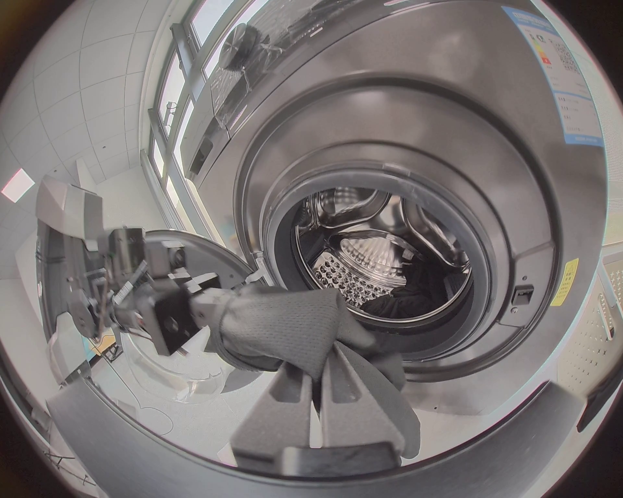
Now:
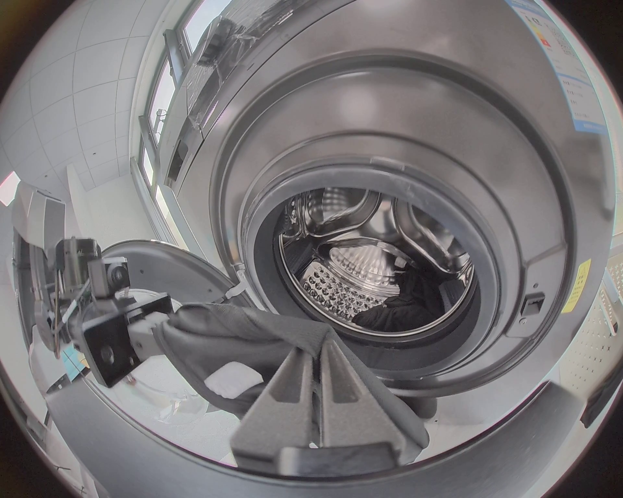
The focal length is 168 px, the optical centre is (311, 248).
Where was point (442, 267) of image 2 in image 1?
[447, 261]
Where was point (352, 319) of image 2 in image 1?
[360, 307]
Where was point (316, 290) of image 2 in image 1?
[327, 279]
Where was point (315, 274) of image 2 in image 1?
[326, 264]
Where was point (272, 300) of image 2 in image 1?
[288, 285]
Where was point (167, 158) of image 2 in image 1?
[189, 154]
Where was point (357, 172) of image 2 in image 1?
[370, 176]
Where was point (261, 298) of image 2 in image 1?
[278, 284]
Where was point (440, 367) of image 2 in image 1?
[439, 350]
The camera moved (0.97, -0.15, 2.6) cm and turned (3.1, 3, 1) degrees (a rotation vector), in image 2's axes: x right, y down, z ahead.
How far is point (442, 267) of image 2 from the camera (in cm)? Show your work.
In image 1: (447, 261)
Lens distortion: too large to triangulate
Depth ≈ 37.7 cm
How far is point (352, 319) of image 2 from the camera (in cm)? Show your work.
In image 1: (360, 307)
Lens distortion: small
With the camera's turn undone = (360, 307) rotated by (-3.1, -3, -1) degrees = (353, 316)
Shift in y = 316 − 319 = -3 px, too small to triangulate
Depth ≈ 42.7 cm
